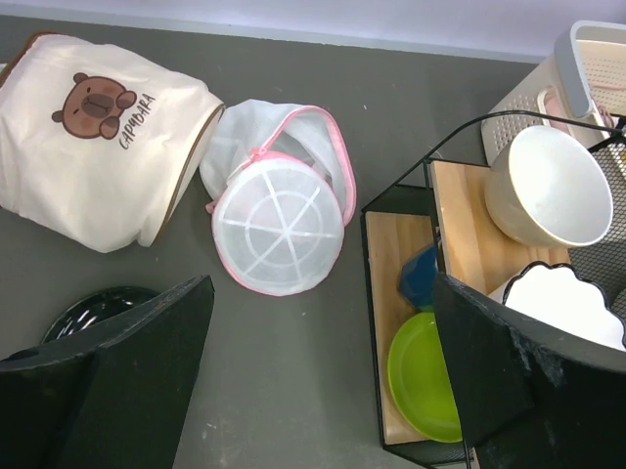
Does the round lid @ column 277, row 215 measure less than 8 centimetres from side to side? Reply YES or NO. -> NO
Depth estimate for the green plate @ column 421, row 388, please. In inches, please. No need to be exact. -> 18 inches
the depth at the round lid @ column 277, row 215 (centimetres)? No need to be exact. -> 42 centimetres
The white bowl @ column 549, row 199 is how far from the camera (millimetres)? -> 371 millimetres
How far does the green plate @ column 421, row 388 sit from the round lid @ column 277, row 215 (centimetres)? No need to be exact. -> 27 centimetres
